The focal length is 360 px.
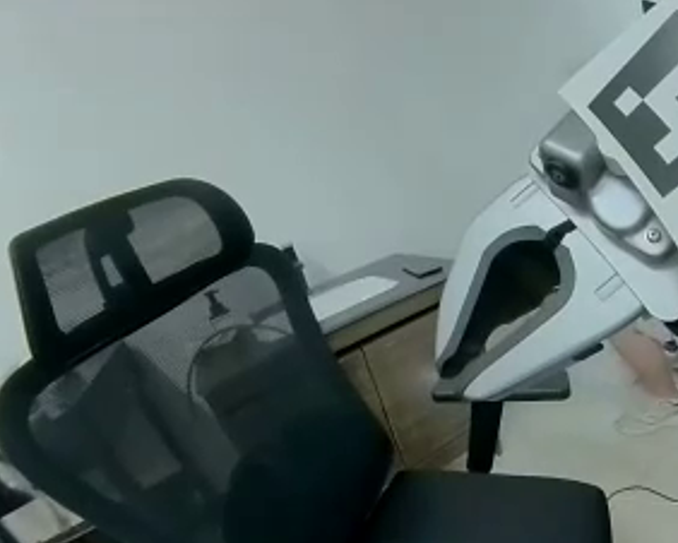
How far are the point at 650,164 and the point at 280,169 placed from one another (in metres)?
1.241

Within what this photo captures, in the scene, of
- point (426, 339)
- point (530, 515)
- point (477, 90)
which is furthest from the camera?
point (477, 90)

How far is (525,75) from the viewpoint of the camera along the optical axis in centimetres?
149.6

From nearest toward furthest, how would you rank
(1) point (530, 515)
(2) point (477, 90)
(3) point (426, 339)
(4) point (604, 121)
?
(4) point (604, 121), (1) point (530, 515), (3) point (426, 339), (2) point (477, 90)

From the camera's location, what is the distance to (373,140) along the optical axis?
1342 millimetres

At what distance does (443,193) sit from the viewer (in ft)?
4.700

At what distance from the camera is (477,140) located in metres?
1.456

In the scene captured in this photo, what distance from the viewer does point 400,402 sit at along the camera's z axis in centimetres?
95.0

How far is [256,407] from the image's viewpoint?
1.707 feet

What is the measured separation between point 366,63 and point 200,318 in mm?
1169

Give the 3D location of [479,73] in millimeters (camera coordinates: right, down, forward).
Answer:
(543, -851, 1434)

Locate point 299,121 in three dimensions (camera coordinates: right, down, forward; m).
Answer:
(-0.139, -0.510, 1.268)

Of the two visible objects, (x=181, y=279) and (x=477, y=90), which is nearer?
(x=181, y=279)

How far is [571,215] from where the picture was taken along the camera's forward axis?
147mm

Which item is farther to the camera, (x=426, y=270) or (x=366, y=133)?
(x=366, y=133)

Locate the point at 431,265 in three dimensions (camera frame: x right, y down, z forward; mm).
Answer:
(275, -24, 1089)

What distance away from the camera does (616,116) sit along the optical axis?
0.365 ft

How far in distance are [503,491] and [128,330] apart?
66.7cm

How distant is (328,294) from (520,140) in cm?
110.9

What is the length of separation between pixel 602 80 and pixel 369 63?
1377 mm

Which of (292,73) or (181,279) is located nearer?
(181,279)

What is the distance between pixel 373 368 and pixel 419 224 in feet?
2.303

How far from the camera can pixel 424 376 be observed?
37.94 inches
